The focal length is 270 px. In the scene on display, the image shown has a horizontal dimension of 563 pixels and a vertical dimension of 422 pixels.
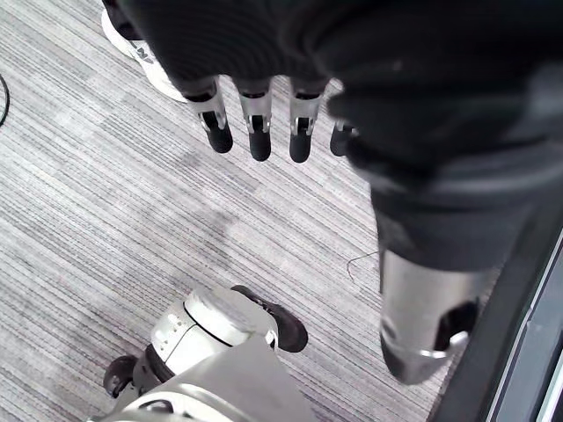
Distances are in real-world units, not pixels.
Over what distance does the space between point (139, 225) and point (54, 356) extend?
27.1 cm

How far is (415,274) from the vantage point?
0.074 m

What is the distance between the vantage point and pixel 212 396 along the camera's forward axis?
167 millimetres

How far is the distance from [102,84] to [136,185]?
0.235m

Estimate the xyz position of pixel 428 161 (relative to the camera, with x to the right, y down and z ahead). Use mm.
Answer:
(29, -12, 57)

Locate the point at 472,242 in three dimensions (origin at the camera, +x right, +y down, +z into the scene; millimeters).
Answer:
(44, 6, 64)

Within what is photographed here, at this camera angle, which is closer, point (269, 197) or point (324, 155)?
point (269, 197)

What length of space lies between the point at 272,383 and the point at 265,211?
401mm

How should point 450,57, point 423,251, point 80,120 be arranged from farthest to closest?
point 80,120 > point 423,251 > point 450,57

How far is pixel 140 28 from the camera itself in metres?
0.073

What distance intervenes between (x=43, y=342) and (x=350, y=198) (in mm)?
663

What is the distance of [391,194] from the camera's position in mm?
65

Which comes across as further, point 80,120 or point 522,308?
point 80,120

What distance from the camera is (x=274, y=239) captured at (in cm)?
57.5

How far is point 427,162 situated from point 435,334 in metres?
0.058

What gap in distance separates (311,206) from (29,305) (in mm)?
571

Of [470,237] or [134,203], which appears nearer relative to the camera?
[470,237]

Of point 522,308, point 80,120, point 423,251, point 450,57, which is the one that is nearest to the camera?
point 450,57

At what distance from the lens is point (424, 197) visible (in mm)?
60

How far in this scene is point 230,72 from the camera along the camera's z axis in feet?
0.286

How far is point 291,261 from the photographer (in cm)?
57.2

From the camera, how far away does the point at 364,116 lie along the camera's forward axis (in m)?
0.061

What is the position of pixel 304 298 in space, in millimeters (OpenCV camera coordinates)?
(32, 168, 562)
